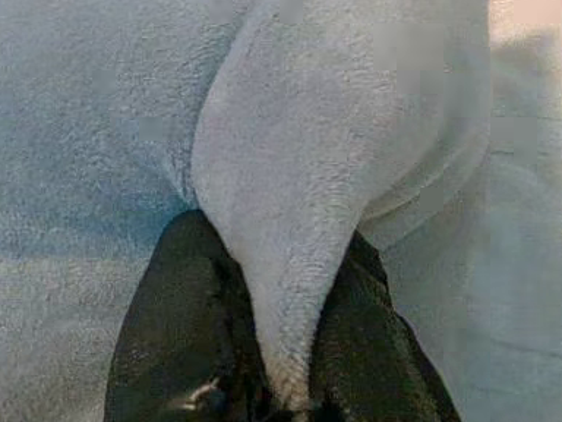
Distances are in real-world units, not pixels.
### how far away is point (542, 179) from point (72, 28)
No need to be exact.
About 22 centimeters.

### Judge whether point (510, 274) lies more than 10 centimeters away from the camera. Write 1 for yes and 0 for no.
1

### Estimate depth: point (542, 179). No need to be exact.
About 27 centimeters.

### I'm trying to tell which is farther from the camera, point (72, 28) or point (381, 361).
Point (72, 28).

### Which of point (88, 116) and point (505, 274) is the camera farther from?
Point (505, 274).

### How far apart are point (88, 116) and point (505, 274) in real space, point to point? No need to be exact.
About 19 centimeters.

### what's the real distance point (60, 295) to point (510, 274)
No need to be exact.
About 20 centimeters.

